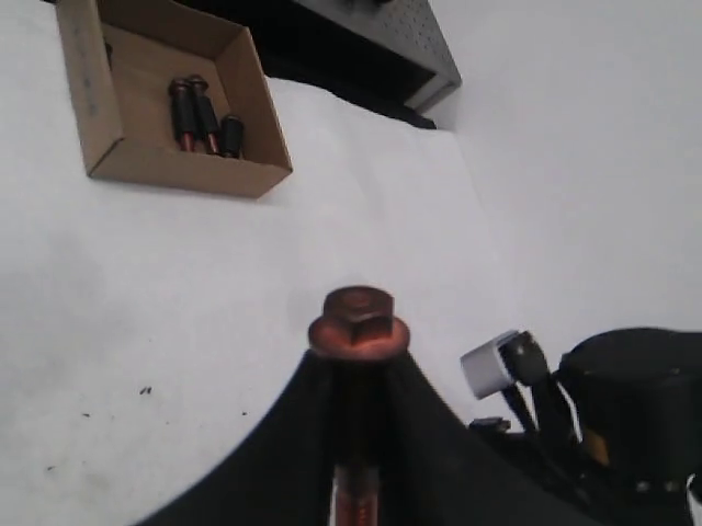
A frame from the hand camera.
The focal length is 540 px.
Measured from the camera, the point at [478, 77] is 32.7 inches away.
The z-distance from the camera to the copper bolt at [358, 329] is 3.8 inches.
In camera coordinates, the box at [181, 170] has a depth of 15.7 inches.
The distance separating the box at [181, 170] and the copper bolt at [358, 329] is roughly 13.2 inches.
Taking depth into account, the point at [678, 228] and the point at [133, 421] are 24.2 inches apart.
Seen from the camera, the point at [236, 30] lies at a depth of 19.5 inches.
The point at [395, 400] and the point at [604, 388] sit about 8.2 inches from each other.
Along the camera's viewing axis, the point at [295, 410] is 3.5 inches out.
